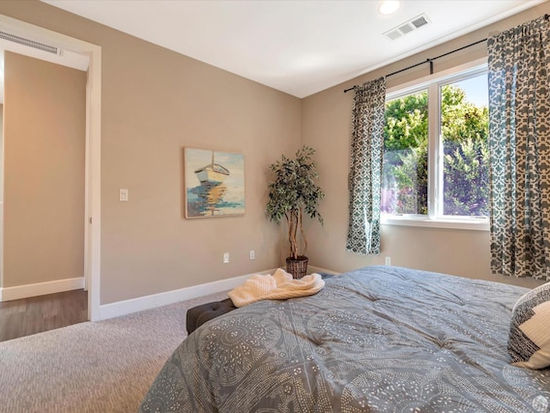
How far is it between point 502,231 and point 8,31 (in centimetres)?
438

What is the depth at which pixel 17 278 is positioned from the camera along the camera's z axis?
3273 millimetres

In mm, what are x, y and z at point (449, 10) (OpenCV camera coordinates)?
(1492, -1669, 2241)

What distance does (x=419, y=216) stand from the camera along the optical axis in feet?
9.79

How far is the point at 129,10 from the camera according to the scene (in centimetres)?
241

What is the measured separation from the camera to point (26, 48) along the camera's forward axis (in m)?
3.14

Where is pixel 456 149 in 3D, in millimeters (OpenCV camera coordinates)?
(1865, -584, 2694)

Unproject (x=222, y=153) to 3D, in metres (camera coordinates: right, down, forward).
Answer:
(-0.63, -0.65, 3.36)

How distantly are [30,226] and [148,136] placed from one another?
190 cm

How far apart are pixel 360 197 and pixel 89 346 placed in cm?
300

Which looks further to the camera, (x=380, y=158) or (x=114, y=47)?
(x=380, y=158)

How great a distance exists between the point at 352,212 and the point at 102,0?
10.5ft

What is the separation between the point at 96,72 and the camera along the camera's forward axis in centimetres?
257

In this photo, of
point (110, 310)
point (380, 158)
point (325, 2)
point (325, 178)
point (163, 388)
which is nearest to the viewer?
point (163, 388)

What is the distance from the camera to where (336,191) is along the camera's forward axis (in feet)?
12.4

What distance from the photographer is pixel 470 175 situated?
260cm

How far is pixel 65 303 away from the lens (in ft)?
10.2

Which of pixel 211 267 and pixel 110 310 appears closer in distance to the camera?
pixel 110 310

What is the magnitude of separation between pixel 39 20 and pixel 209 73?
1.50 metres

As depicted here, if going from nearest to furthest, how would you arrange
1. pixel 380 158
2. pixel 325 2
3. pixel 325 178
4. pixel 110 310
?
pixel 325 2, pixel 110 310, pixel 380 158, pixel 325 178

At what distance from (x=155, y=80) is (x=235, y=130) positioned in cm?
101

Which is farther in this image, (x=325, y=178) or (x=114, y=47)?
(x=325, y=178)

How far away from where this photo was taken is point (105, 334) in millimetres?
2338
